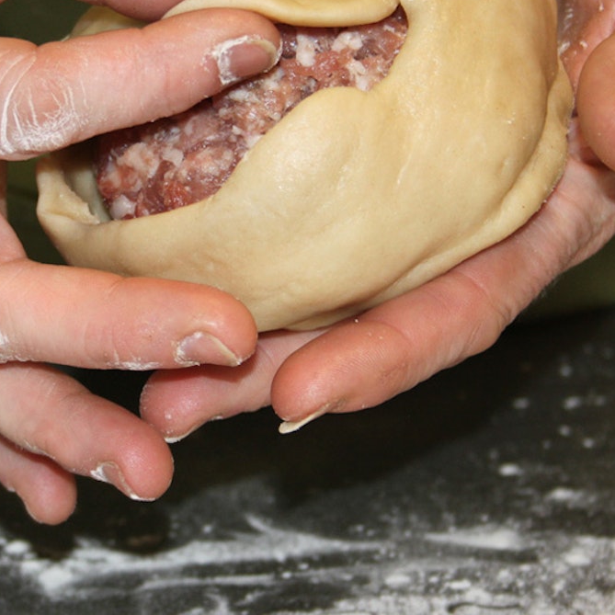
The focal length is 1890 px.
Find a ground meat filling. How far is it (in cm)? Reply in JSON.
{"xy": [236, 118], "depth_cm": 35.9}
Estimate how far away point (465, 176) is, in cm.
35.8
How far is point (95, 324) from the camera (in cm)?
33.7
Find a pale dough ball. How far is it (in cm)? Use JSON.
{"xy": [356, 142], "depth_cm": 34.7}
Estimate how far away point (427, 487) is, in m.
0.43
